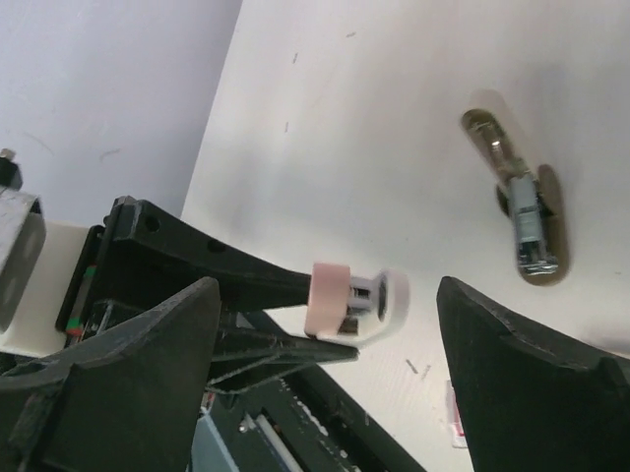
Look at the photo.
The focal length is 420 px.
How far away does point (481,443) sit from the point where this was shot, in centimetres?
Roughly 10 cm
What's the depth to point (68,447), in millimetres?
Roughly 65 mm
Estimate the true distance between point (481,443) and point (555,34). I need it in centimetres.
Roughly 25 cm
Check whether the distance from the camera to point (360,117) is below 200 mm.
No
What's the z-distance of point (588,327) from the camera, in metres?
Roughly 0.21 m
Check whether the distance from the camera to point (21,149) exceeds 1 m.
No
